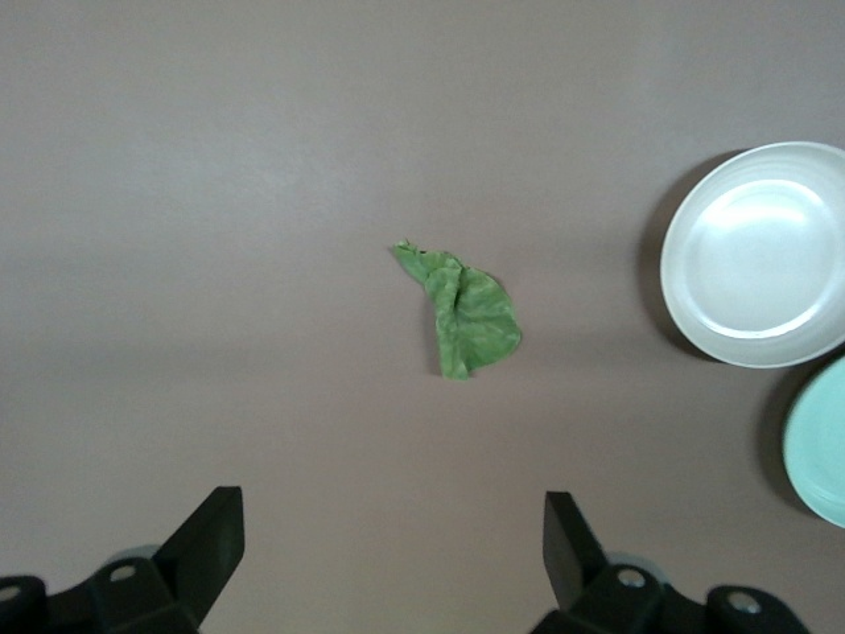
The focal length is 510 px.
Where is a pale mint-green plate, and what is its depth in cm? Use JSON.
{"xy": [813, 436], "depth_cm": 49.5}
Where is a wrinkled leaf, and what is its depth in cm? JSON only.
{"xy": [477, 326], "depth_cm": 48.7}
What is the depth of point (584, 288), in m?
0.484
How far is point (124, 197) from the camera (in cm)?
48.5
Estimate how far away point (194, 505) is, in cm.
55.2
